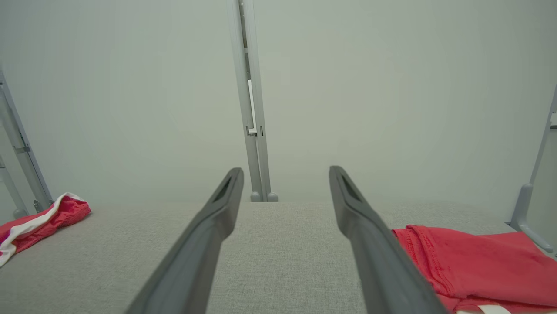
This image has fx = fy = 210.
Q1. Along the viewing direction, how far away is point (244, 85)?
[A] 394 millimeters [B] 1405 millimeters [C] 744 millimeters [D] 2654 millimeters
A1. [C] 744 millimeters

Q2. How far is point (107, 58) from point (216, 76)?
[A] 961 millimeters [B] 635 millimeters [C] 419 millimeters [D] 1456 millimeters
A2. [C] 419 millimeters

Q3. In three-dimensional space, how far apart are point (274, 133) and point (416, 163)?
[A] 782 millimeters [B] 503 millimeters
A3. [B] 503 millimeters

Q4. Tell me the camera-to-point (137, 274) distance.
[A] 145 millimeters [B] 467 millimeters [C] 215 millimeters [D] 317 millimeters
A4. [D] 317 millimeters

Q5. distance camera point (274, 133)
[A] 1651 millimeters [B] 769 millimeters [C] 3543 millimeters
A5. [B] 769 millimeters

